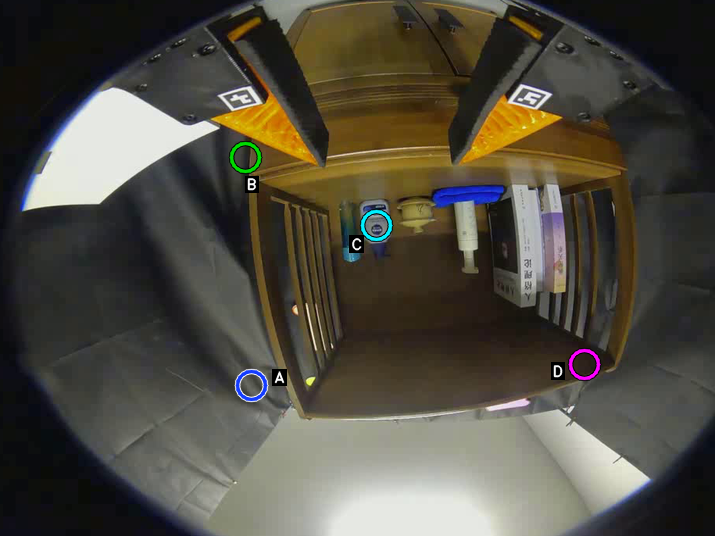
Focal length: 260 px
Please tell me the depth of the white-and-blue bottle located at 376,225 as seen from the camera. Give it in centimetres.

53.2cm

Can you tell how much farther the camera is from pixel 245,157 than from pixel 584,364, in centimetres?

68.0cm

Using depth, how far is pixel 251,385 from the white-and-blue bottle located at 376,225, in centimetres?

108.1cm

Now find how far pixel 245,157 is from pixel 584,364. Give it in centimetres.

133.7cm

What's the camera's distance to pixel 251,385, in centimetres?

105.1cm

